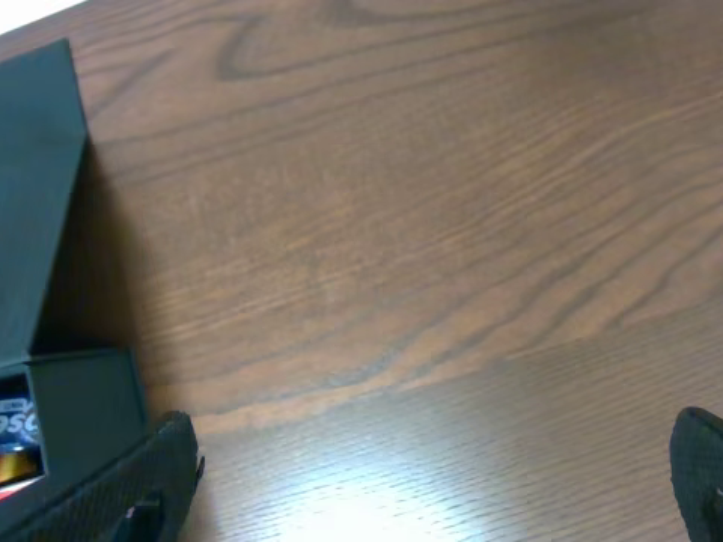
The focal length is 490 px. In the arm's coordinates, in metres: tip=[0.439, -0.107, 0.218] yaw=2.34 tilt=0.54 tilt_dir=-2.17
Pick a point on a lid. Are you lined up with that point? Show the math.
Lid: at (17, 121)
Going straight down, the gripper lands at: (470, 356)
Offset right in the image ≈ -0.348 m
Offset up in the image ≈ 0.174 m
Image right, in the arm's axes = (cos(yaw), sin(yaw)) = (cos(2.34), sin(2.34)) = (-0.696, 0.718)
Image up, in the arm's axes = (-sin(yaw), cos(yaw)) = (-0.718, -0.696)
Move = offset right · image right + offset up · image up = -0.348 · (-0.696, 0.718) + 0.174 · (-0.718, -0.696) = (0.117, -0.371) m
New position = tip + move = (0.439, -0.107) + (0.117, -0.371) = (0.556, -0.478) m
Length of the move = √(0.117² + (-0.371)²) = 0.389 m
Lined up (within 0.02 m)? 0.389 ≥ 0.02, so no
